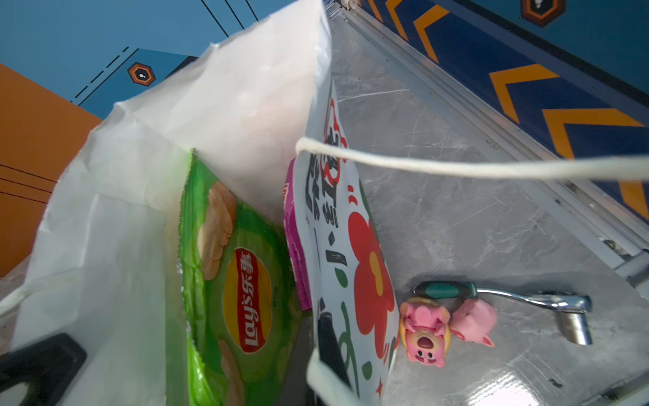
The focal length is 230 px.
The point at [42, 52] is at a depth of 37.0 cm.
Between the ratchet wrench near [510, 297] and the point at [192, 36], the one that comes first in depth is the ratchet wrench near [510, 297].
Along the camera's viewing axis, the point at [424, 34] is 40.5 cm out.
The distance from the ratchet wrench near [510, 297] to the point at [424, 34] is 39.9 cm.
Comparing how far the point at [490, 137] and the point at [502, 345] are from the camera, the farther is the point at [490, 137].
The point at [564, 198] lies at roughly 28.2 cm from the camera.
